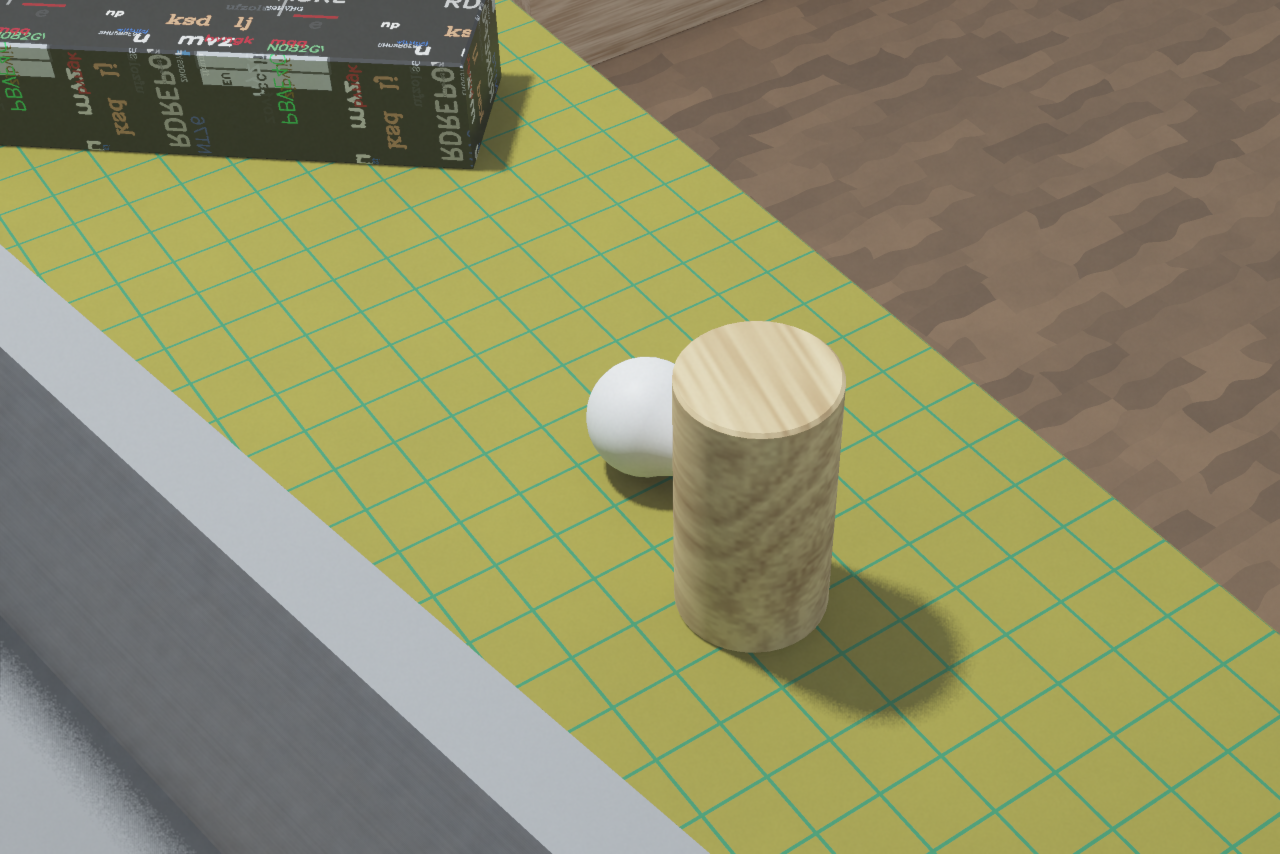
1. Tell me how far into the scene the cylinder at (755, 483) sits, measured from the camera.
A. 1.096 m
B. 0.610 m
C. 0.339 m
C
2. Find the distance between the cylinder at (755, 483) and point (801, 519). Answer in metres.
0.016 m
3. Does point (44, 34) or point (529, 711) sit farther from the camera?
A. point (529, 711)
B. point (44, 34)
B
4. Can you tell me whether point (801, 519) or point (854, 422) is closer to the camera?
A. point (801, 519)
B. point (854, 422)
A
